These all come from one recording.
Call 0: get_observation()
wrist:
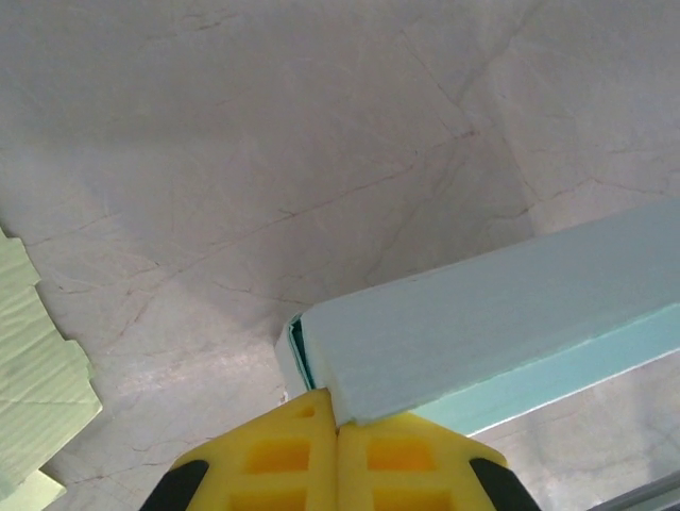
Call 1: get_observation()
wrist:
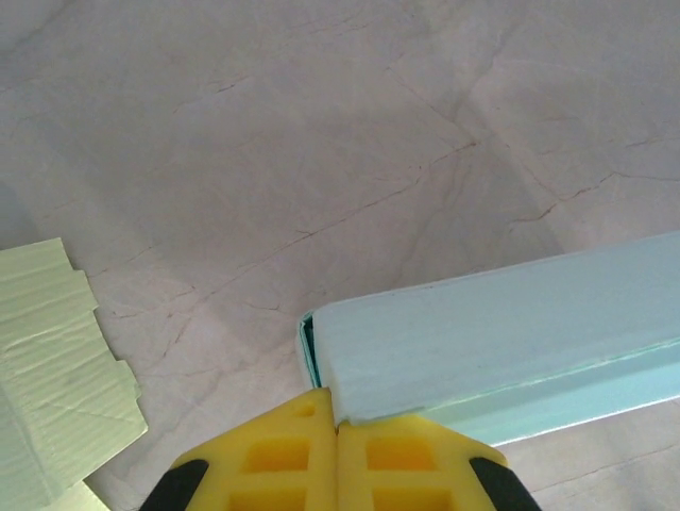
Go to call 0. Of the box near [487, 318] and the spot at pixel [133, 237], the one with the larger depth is the spot at pixel [133, 237].
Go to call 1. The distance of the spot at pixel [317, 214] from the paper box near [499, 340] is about 0.13 metres.
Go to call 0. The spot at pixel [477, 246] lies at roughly 0.22 metres from the camera.
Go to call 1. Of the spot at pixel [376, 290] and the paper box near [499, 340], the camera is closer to the paper box near [499, 340].
